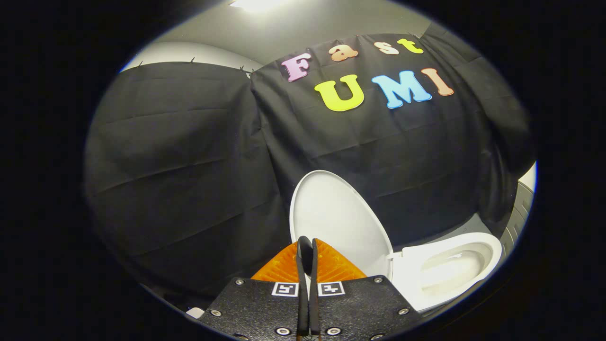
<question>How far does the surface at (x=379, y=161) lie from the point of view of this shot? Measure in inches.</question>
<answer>35.1</answer>
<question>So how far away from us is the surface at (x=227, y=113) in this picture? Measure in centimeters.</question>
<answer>85.2</answer>
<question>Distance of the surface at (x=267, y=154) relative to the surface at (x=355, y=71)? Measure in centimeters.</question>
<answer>93.4</answer>
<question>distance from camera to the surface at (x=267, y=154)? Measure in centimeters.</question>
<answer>106.3</answer>
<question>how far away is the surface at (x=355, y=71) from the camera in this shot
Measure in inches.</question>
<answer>31.7</answer>
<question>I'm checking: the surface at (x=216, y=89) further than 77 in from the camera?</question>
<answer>nope</answer>
